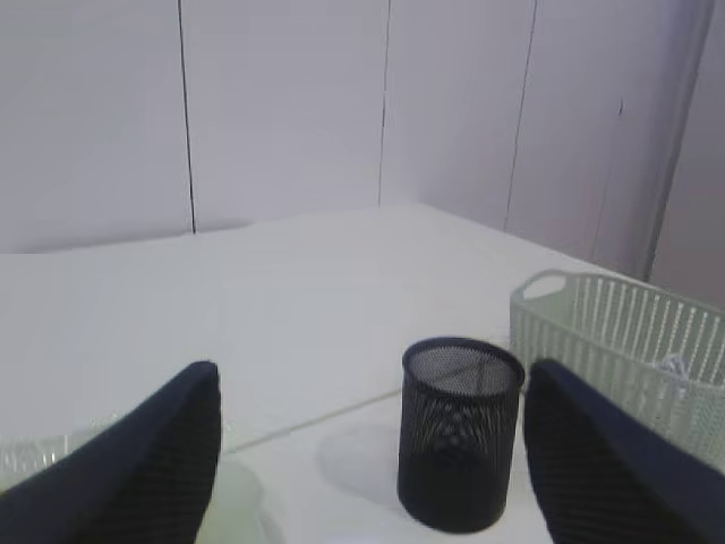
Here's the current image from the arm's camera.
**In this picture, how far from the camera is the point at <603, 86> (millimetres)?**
1387mm

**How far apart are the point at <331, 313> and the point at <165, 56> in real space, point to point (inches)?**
18.7in

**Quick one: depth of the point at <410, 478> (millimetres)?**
375mm

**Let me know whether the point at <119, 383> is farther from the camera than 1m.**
No

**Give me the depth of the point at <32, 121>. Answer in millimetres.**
779mm

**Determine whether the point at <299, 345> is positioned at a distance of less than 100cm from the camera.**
Yes

